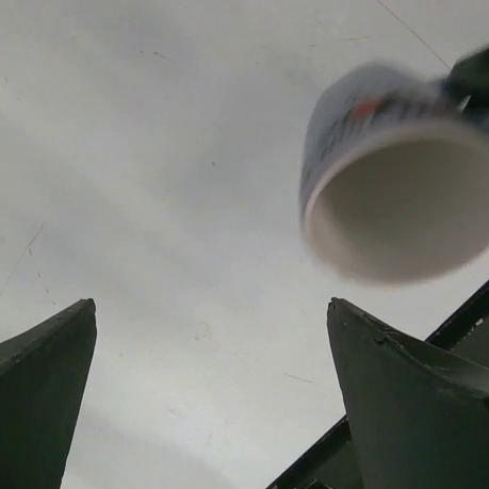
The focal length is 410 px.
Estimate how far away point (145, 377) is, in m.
0.366
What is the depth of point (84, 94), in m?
0.297
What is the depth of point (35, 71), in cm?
29.2
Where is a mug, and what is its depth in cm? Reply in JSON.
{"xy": [408, 192], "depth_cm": 16.7}
